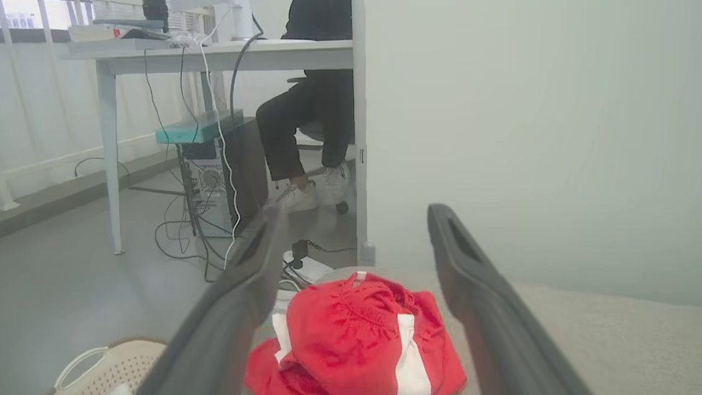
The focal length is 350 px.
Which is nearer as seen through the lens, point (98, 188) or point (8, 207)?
point (8, 207)

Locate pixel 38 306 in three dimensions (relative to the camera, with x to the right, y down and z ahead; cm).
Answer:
(-109.3, 38.3, 123.7)

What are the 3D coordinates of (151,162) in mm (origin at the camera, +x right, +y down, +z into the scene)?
(-1485, -261, 2668)

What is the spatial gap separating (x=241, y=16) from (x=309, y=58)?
251mm

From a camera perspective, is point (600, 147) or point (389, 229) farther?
point (389, 229)

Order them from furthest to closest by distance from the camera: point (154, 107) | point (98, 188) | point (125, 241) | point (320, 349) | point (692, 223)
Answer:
point (154, 107) → point (98, 188) → point (125, 241) → point (692, 223) → point (320, 349)

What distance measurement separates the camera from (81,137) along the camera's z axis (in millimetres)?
2252

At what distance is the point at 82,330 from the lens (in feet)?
3.689

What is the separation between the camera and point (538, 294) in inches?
21.69

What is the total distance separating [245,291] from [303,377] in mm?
345

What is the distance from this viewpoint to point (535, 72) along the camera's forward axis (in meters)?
0.714

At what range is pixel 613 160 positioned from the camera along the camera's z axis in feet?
2.359

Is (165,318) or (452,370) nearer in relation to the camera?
(452,370)

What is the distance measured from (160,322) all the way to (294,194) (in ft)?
2.976

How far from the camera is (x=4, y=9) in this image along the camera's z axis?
1.747 meters

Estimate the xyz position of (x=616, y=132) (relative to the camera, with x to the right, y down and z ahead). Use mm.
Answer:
(550, -135, 700)

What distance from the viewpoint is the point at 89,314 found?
1194 millimetres

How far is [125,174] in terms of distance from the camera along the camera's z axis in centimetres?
238.9

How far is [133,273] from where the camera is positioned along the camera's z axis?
4.653ft

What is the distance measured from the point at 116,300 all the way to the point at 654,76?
1655mm

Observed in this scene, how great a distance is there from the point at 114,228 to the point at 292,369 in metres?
1.449

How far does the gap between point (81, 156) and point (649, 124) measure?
2801 mm

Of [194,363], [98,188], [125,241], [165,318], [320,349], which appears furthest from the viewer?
[98,188]
